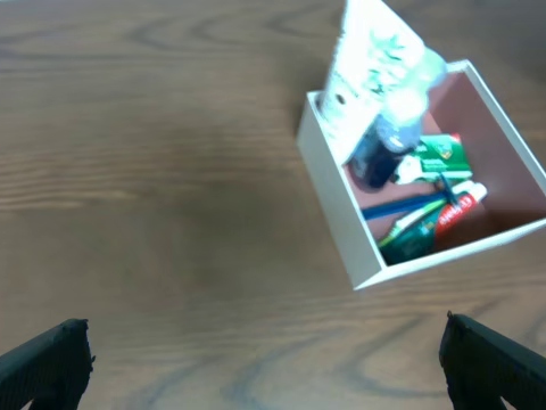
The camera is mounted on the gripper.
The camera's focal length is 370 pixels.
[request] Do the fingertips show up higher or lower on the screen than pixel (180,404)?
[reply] In the image, the fingertips appear higher than pixel (180,404).
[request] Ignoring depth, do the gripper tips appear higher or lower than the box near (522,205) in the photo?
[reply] The gripper tips are lower in the photo.
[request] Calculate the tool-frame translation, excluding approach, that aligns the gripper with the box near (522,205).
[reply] Move the gripper 27 cm to the right and 9 cm down.
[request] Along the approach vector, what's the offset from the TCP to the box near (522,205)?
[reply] The box near (522,205): 27 cm.
